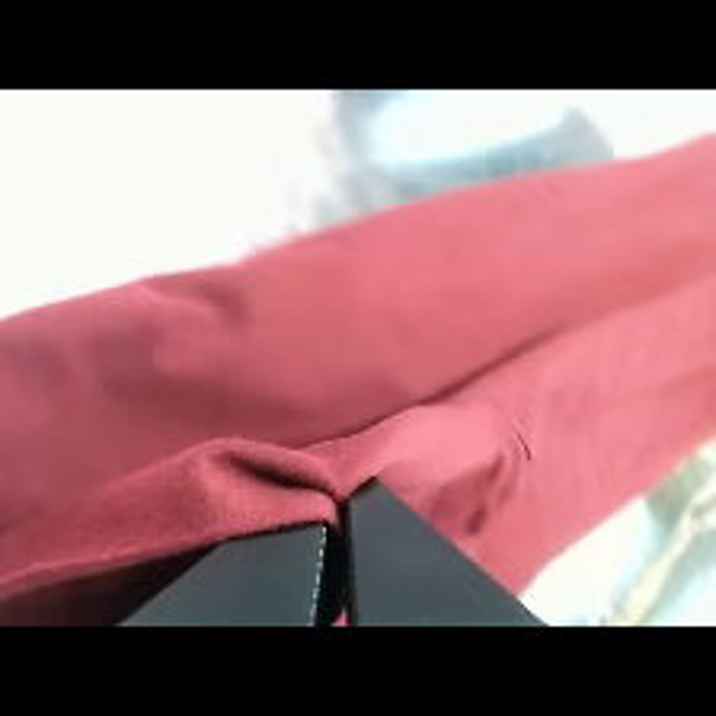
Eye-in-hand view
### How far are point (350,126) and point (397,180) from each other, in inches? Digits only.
1.4

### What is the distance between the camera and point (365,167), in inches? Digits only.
14.0

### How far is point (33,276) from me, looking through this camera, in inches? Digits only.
10.1

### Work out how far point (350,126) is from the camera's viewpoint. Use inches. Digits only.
13.8

